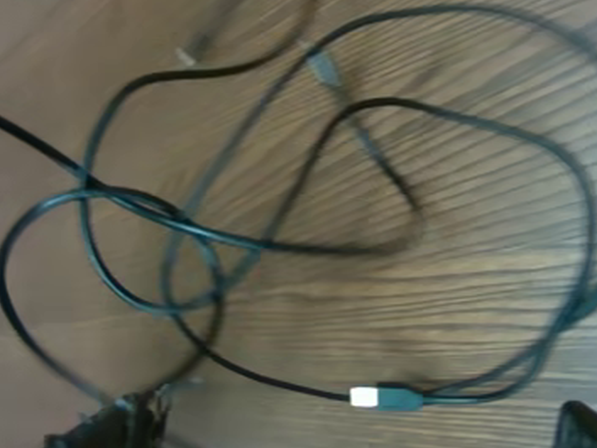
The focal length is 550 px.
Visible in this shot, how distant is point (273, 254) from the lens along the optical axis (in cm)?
44.5

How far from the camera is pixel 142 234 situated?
57.7 cm

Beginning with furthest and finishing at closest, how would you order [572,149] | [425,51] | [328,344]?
[328,344]
[425,51]
[572,149]

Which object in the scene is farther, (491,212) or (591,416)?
(491,212)

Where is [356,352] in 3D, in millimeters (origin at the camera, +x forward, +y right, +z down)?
(388, 42, 91)

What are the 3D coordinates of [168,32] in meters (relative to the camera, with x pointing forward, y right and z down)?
(0.540, -0.122, -0.182)

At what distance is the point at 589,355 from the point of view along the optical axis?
0.276m

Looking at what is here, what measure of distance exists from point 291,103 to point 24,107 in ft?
1.647

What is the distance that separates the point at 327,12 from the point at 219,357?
0.991 ft

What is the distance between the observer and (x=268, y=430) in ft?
1.493

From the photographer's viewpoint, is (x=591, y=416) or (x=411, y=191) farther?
(x=411, y=191)

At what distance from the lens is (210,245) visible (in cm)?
50.1

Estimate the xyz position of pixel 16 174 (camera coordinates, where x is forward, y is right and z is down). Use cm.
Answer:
(79.8, -38.2, -6.7)

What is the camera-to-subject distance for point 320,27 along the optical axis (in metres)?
0.405

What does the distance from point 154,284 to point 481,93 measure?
37.7 centimetres

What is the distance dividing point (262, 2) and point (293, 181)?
14.9 centimetres

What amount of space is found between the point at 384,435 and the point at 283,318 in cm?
12.0

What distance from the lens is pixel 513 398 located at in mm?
306

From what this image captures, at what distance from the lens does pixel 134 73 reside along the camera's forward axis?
583mm

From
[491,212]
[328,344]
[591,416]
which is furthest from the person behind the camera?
[328,344]

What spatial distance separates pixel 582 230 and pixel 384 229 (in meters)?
0.130

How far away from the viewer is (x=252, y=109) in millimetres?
458

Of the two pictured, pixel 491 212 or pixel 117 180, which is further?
pixel 117 180
